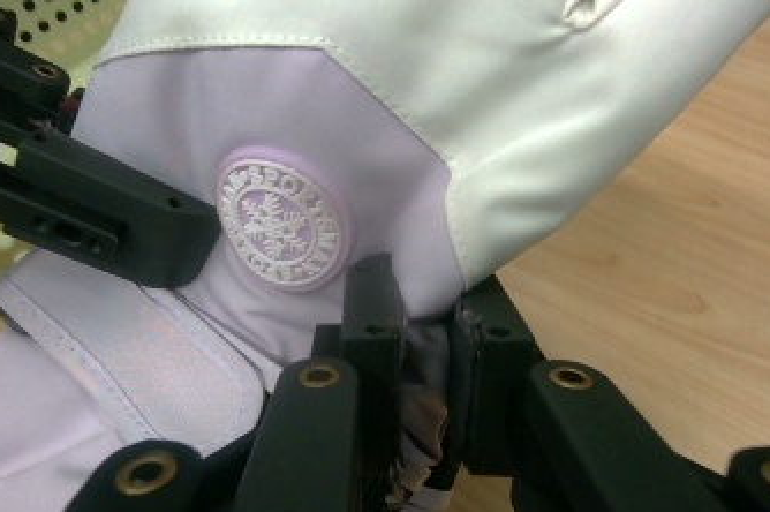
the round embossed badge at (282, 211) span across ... 26mm
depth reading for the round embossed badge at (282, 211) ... 85mm
